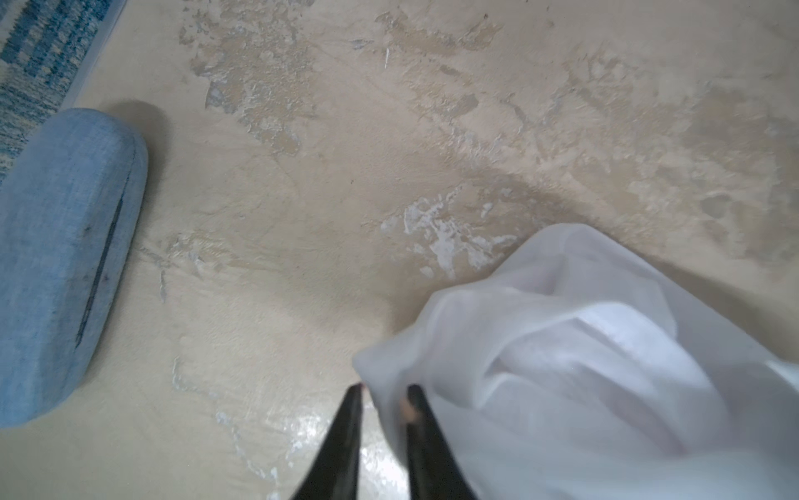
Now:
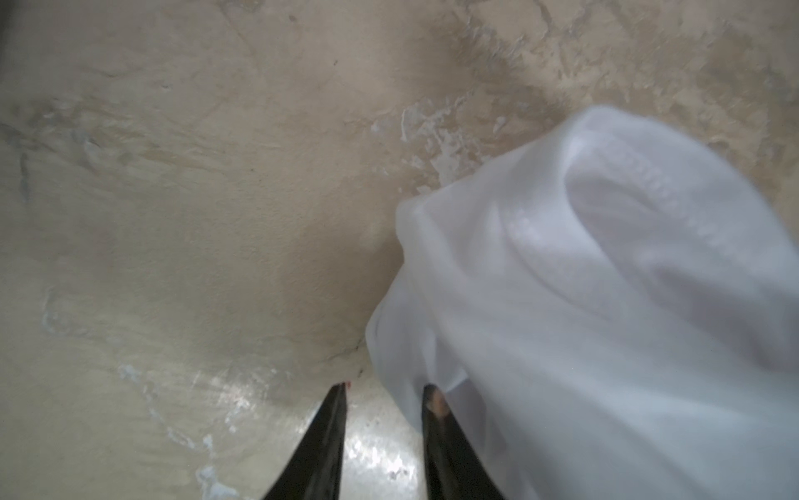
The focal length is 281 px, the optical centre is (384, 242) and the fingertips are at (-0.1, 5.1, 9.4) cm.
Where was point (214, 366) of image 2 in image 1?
[276, 414]
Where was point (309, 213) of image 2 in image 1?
[338, 295]
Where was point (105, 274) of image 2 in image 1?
[208, 348]
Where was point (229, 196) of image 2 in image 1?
[283, 287]
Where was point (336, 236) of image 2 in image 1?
[359, 312]
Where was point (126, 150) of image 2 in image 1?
[219, 262]
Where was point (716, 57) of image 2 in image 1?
[702, 117]
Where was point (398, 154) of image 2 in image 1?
[403, 244]
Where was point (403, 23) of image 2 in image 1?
[401, 144]
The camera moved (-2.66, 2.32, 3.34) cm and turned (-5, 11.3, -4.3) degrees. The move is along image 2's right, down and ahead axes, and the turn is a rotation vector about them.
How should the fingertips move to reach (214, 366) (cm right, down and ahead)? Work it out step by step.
In image 1: (276, 414)
Lens distortion: small, but non-square pixels can throw off triangulation
Depth by eye ≈ 11.4 cm
Right of the camera ≈ -6.9 cm
Down from the camera ≈ 4.7 cm
From the fingertips = (right, down, depth) - fingertips = (-6.9, 4.7, 11.4) - (-0.1, 5.1, 9.4) = (-6.8, -0.4, 2.0) cm
Would closing now pinch that exact spot? no
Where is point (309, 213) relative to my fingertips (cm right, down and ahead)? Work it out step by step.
In image 1: (338, 295)
Lens distortion: small, but non-square pixels can throw off triangulation
Depth by eye ≈ 12.0 cm
Right of the camera = (x - centre x) * depth / focal length = (309 - 384) * 12.0 / 281 = -3.2 cm
Down from the camera = (y - centre y) * depth / focal length = (213 - 242) * 12.0 / 281 = -1.2 cm
From the fingertips = (right, down, depth) - fingertips = (-3.2, -1.2, 12.0) - (-0.1, 5.1, 9.4) = (-3.1, -6.3, 2.6) cm
Would closing now pinch that exact spot? no
